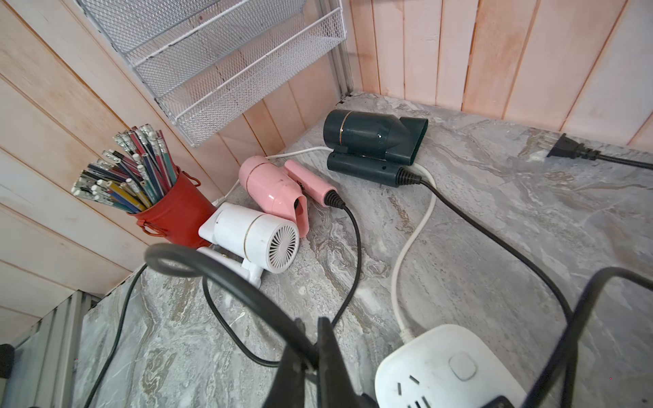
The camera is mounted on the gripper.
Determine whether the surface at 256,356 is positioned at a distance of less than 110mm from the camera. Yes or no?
No.
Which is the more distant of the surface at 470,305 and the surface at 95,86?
The surface at 95,86.
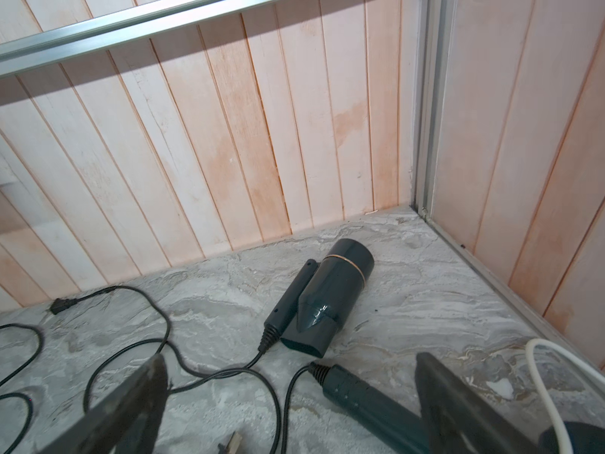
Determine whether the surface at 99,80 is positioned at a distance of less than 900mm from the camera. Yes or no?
Yes.
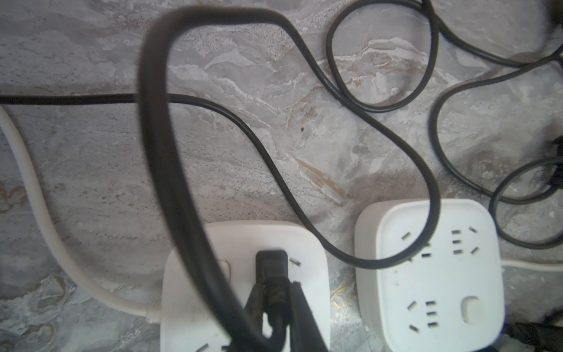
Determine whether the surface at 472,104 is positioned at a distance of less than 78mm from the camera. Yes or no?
No.
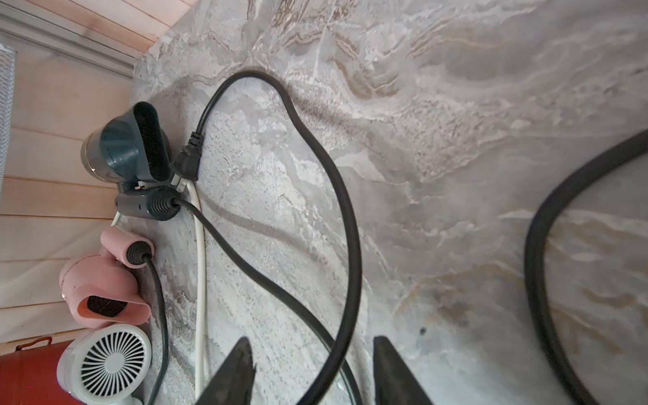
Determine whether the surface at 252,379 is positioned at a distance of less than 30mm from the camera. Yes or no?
No.
